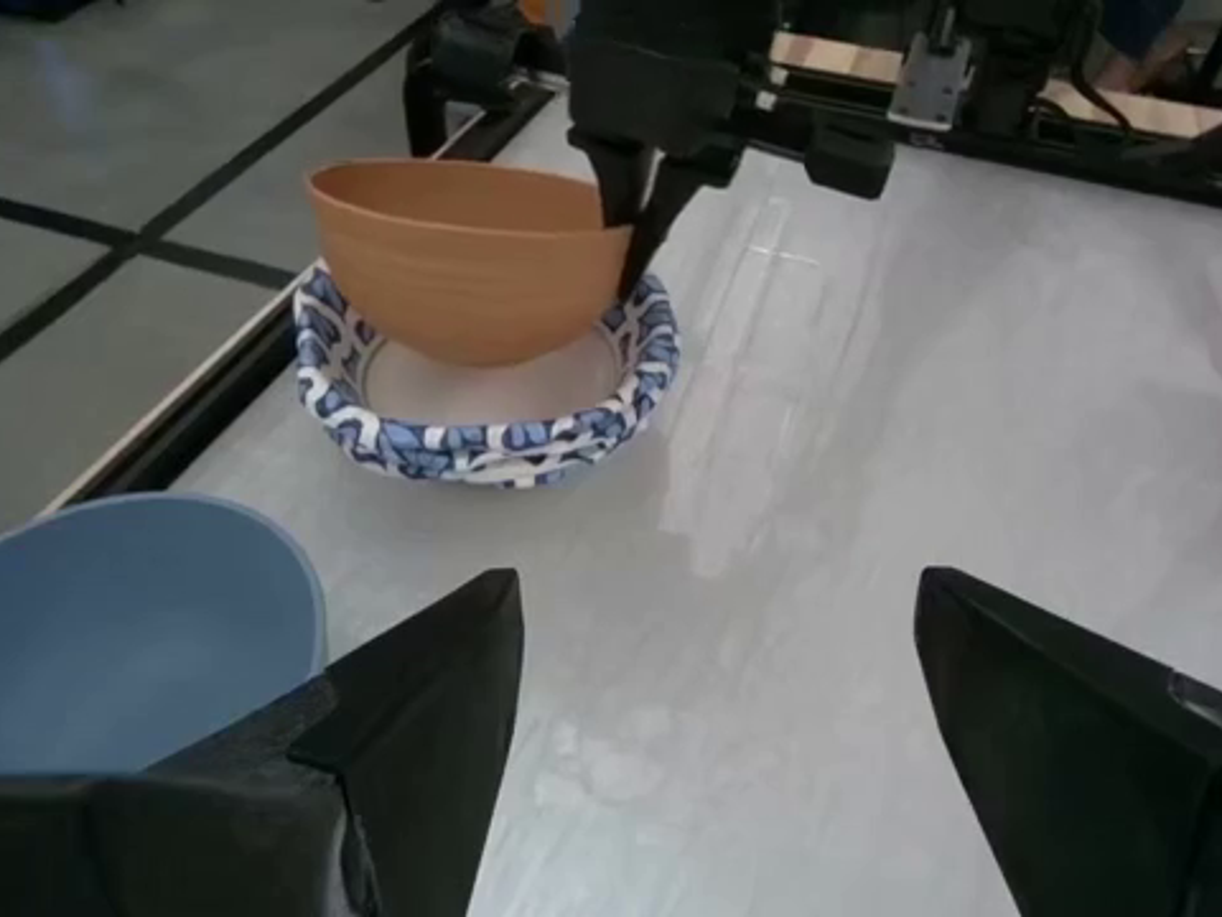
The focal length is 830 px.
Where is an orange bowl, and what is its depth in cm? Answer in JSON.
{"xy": [474, 255], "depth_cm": 34.3}
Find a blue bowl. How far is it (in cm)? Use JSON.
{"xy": [123, 625], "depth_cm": 33.1}
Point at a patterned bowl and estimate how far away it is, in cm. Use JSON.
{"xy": [510, 454], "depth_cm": 36.6}
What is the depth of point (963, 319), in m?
0.546
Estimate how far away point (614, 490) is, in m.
0.431
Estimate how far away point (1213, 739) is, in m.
0.062
